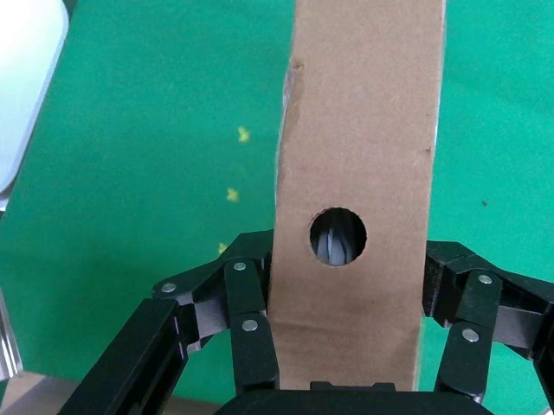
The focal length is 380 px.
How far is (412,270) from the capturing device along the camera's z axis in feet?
0.376

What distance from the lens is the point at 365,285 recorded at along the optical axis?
0.117m

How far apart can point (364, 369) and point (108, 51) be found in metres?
0.383

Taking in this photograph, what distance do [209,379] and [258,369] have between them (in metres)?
0.312

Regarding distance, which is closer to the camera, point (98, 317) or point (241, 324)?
point (241, 324)

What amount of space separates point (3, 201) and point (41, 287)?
9.4 cm

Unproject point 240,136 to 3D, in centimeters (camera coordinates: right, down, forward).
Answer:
(-3.5, -7.1, 37.9)

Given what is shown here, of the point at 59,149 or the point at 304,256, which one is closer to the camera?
the point at 304,256

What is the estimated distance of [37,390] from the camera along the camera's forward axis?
14.09 inches

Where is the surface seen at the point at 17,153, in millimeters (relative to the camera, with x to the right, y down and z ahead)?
(-244, -51, 379)

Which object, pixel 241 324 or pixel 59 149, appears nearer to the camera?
pixel 241 324

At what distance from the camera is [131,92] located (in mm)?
380

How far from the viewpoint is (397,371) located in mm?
117

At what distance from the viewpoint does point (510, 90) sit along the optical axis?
410 mm

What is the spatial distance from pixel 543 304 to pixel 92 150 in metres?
0.382

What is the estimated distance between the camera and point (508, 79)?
41.1cm

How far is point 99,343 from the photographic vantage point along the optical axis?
366mm
